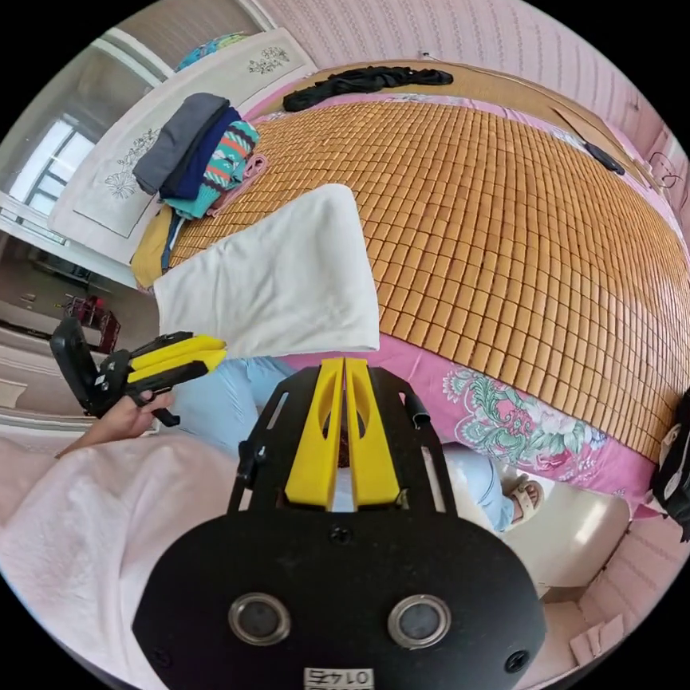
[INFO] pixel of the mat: (516, 232)
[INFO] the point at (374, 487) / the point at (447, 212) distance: 42.3 centimetres
